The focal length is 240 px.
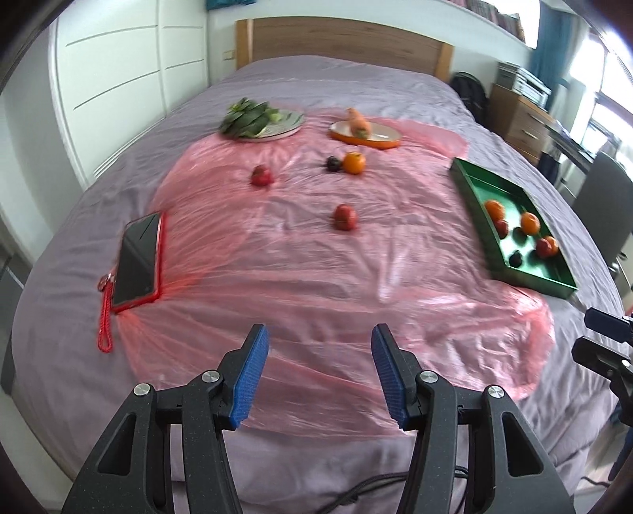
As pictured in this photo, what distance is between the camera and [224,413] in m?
0.061

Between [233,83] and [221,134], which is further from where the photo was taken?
[233,83]

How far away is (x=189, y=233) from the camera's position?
0.916 ft

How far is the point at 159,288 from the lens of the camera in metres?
0.234

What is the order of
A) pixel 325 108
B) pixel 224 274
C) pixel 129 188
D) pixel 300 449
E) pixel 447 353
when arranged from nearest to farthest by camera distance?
pixel 300 449 < pixel 447 353 < pixel 224 274 < pixel 129 188 < pixel 325 108

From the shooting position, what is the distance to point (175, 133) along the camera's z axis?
483mm

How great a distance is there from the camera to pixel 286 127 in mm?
530

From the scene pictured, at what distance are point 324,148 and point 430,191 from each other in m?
0.210

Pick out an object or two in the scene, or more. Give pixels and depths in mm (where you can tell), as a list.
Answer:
- dark plum (333, 163): 379 mm
- red case (139, 261): 251 mm
- green tray (469, 189): 347 mm
- chair (605, 198)
- red fruit (345, 216): 291 mm
- carrot (364, 131): 454 mm

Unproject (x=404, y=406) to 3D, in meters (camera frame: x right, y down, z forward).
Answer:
(0.029, 0.046, 0.067)

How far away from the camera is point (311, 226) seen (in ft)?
0.961

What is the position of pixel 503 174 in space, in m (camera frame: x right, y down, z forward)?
(0.519, -0.257, 0.493)

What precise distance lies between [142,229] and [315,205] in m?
0.257

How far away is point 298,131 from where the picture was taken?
0.507 meters

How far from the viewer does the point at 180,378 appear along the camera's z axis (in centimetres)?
17.3

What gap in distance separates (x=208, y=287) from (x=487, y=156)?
2.670 feet

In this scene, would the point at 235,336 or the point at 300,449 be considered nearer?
the point at 300,449

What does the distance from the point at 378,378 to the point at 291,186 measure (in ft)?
0.927
